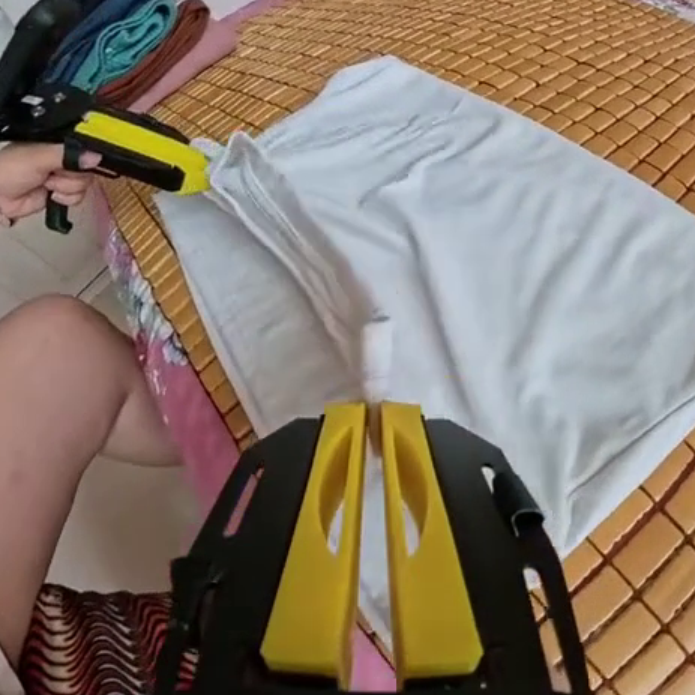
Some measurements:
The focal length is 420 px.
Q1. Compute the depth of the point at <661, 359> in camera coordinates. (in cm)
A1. Close to 19.7 cm.

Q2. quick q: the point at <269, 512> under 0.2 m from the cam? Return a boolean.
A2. True

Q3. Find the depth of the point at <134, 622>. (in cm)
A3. It's about 35.9 cm away.

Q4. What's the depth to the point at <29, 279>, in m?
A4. Close to 1.240 m.

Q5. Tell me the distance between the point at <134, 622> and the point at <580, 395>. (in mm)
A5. I get 468 mm.

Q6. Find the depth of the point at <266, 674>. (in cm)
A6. Maybe 5.3 cm.

